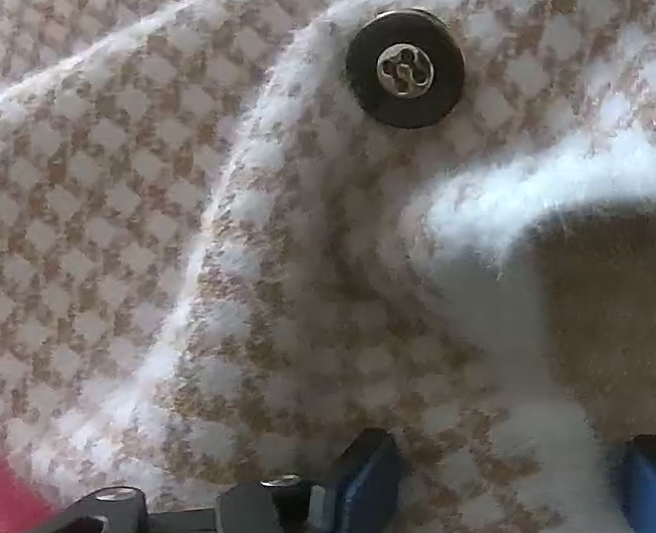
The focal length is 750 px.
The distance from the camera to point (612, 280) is 0.141 metres.
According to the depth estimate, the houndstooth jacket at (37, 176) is 0.184 metres from the camera.
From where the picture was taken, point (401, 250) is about 0.149 metres away.
